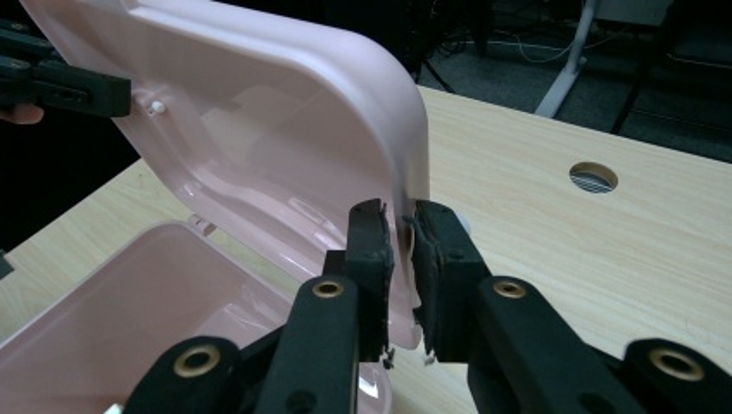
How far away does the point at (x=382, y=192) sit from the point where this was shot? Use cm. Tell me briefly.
Approximately 15 cm.
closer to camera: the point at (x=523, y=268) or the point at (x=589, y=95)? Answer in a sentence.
I'd say the point at (x=523, y=268).
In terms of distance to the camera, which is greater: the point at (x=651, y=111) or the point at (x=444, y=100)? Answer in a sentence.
The point at (x=651, y=111) is further.
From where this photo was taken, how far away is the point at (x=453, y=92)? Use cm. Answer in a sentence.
The depth is 165 cm.
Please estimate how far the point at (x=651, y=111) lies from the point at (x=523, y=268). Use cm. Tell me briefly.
Estimated: 147 cm.
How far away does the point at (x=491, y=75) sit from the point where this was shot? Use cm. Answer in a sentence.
It's 170 cm away.
